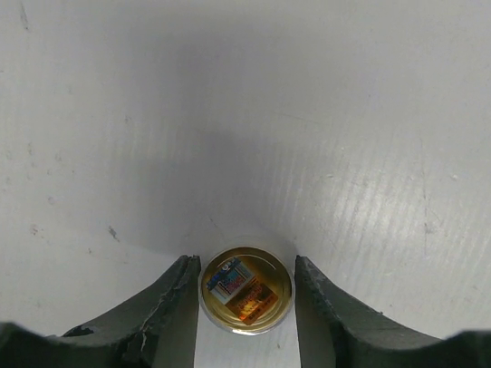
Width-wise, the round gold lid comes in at 2.6 cm.
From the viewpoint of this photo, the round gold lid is 13.8 cm away.
